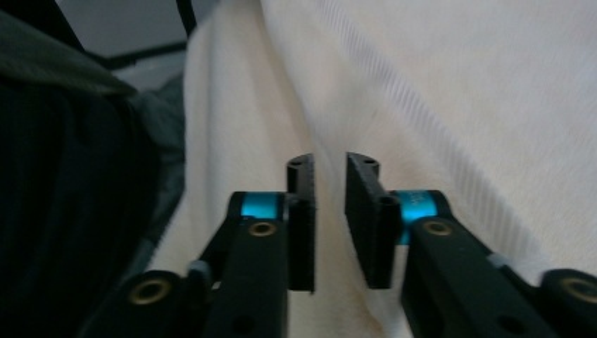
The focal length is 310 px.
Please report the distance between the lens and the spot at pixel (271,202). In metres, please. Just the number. 0.085
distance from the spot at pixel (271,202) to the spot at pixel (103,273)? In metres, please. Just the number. 0.215
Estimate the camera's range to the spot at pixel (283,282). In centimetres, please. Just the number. 5.5
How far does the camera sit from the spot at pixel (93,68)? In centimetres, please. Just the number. 36.0
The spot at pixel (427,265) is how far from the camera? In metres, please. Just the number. 0.061
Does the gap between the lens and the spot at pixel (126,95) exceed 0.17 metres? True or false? true
